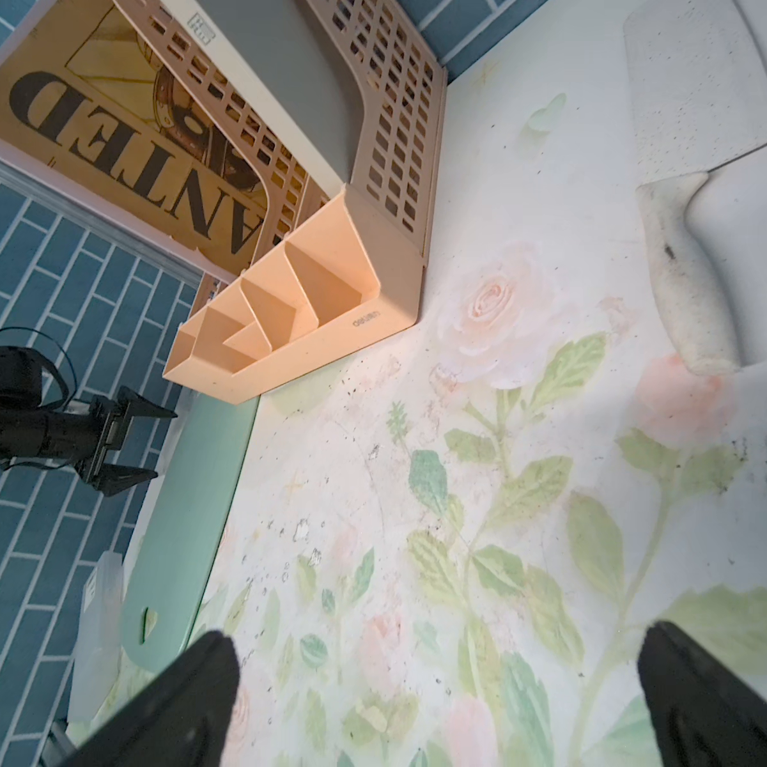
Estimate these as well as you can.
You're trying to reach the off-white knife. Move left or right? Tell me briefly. My answer: right.
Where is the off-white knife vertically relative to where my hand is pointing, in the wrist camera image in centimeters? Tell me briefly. Approximately 12.8 centimeters up.
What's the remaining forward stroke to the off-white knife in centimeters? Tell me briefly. 25.0 centimeters from the fingertips.
